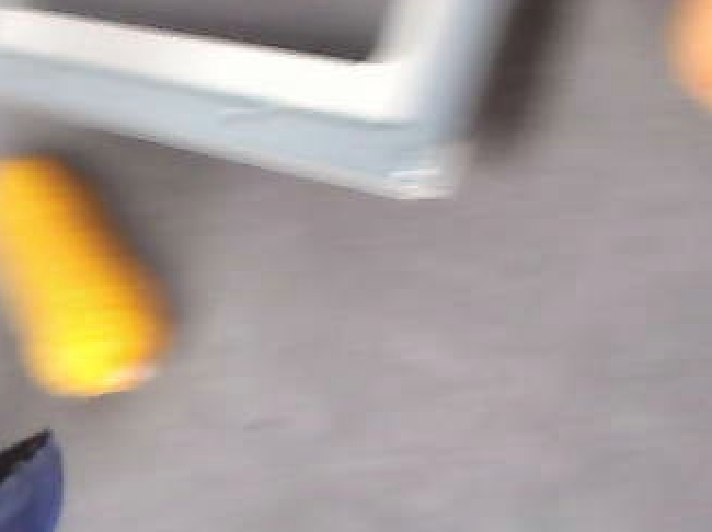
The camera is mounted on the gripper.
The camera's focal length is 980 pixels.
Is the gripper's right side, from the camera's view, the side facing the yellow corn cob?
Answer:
No
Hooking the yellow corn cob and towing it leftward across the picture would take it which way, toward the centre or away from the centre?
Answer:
Away from the centre
